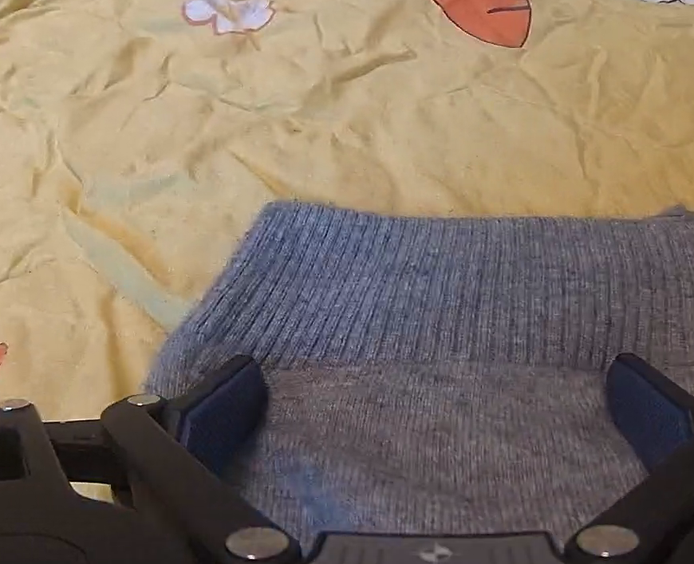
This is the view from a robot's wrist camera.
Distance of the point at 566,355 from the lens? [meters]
Maybe 0.144 meters.

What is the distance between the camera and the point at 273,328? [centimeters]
It's roughly 15.6 centimeters from the lens.

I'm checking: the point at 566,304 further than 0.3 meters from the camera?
no

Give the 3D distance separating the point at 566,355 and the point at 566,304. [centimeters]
I get 1.6 centimeters.

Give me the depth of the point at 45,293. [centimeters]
About 18.5 centimeters.

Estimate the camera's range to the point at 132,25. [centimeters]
Approximately 34.1 centimeters.

